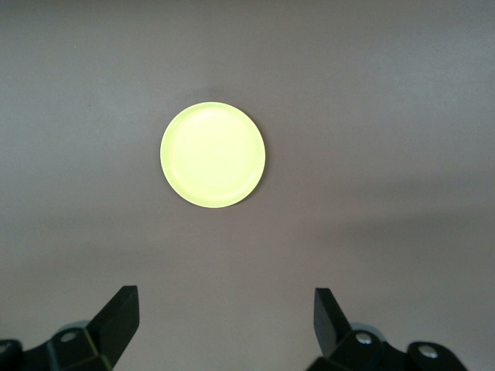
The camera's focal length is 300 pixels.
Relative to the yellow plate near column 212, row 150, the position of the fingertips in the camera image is lower.
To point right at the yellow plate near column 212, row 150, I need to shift 52 mm to the left and 81 mm up.
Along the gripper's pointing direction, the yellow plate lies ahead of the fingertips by 387 mm.
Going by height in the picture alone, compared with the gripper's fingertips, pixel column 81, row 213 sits higher.
